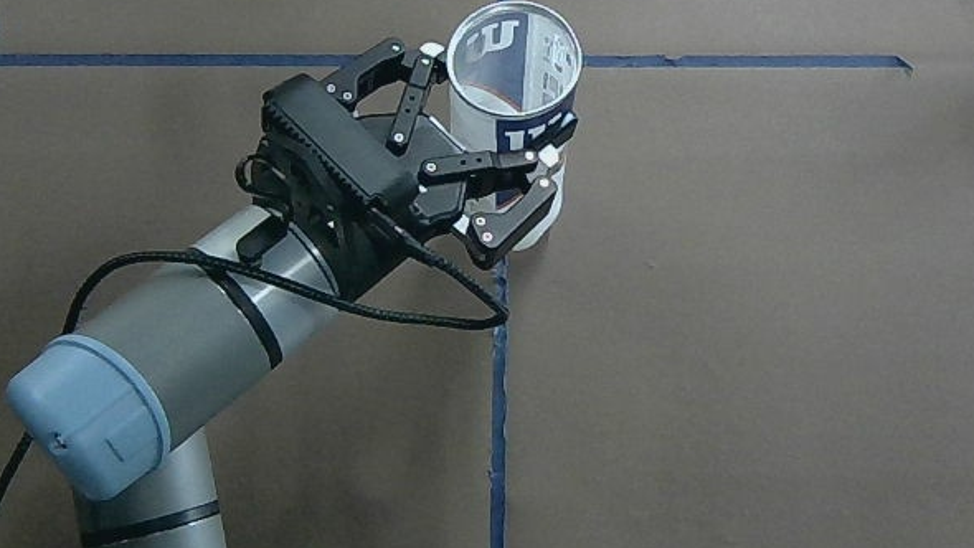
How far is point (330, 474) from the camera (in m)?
0.787
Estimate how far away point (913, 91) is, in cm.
89.2
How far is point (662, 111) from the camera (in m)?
0.887
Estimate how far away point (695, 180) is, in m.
0.861
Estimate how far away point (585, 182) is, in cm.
86.3
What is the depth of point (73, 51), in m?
0.893
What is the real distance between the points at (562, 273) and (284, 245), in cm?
30.1
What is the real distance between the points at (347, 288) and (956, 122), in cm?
52.2
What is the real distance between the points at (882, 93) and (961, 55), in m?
0.073
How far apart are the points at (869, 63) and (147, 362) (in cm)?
60.1
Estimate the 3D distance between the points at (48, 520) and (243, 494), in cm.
12.8
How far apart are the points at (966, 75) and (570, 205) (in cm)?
32.7
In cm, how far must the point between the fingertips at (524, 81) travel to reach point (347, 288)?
17.6
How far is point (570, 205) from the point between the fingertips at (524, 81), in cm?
18.4
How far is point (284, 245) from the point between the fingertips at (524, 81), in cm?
19.1
